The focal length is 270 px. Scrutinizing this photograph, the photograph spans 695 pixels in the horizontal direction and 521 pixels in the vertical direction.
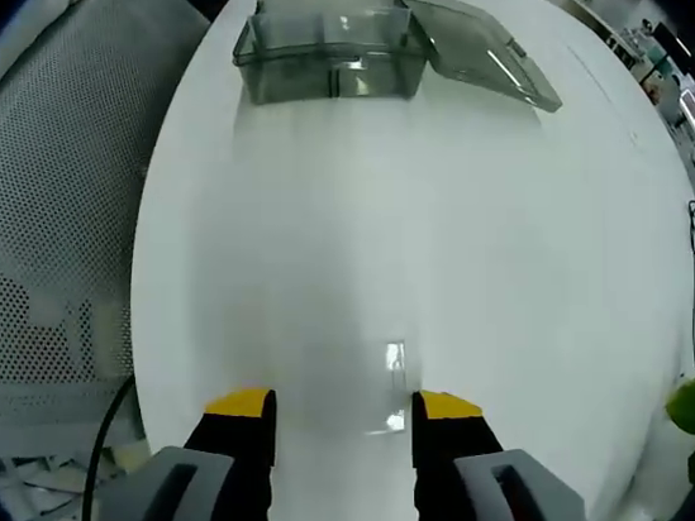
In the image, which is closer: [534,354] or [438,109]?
[534,354]

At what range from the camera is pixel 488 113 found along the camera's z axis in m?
0.159

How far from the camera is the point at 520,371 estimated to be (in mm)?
118

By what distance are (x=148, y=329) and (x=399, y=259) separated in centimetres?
14.5

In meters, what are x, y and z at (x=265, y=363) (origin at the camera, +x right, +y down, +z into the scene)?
(-0.040, 0.049, 0.118)

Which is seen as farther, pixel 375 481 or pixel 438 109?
pixel 438 109

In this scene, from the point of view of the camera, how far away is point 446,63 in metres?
0.118

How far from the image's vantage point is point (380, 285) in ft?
0.419

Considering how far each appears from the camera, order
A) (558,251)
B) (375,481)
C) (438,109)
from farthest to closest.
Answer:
(438,109)
(558,251)
(375,481)

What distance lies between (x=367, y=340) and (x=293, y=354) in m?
0.036

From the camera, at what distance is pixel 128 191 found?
139mm

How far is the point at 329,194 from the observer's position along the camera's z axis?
0.453 ft

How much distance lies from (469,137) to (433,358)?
139mm

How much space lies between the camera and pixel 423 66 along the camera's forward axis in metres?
0.123

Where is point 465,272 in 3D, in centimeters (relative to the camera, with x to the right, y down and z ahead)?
(6.1, 0.6, 13.0)

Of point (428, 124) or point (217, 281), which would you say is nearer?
point (217, 281)

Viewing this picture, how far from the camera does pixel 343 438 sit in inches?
4.33

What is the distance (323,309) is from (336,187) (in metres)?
0.064

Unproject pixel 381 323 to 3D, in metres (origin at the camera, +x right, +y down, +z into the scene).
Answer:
(0.016, 0.030, 0.123)

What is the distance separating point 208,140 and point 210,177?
1.25 inches

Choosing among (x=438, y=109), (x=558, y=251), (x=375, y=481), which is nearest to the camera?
(x=375, y=481)

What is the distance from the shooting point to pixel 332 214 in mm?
135

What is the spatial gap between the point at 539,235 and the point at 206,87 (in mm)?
264
